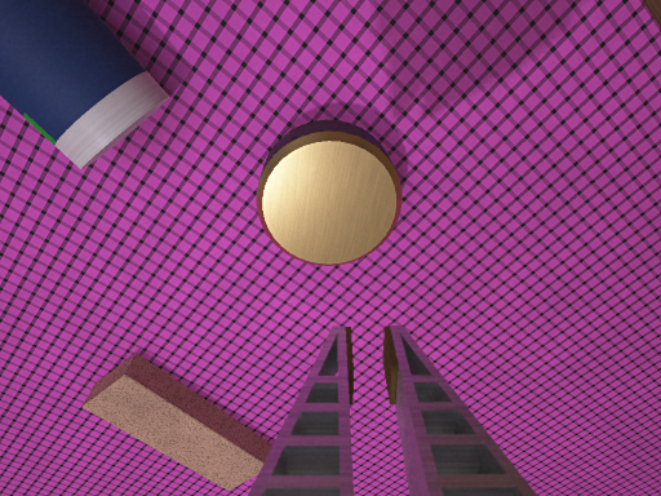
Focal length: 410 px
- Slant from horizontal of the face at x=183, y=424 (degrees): 0
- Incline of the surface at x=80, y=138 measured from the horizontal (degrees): 8
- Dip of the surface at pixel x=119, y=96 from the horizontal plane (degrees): 46
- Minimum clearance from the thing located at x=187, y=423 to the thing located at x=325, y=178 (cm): 16.7
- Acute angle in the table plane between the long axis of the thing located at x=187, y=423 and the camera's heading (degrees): 35
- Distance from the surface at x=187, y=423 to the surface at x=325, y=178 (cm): 24.5
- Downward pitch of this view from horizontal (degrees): 60
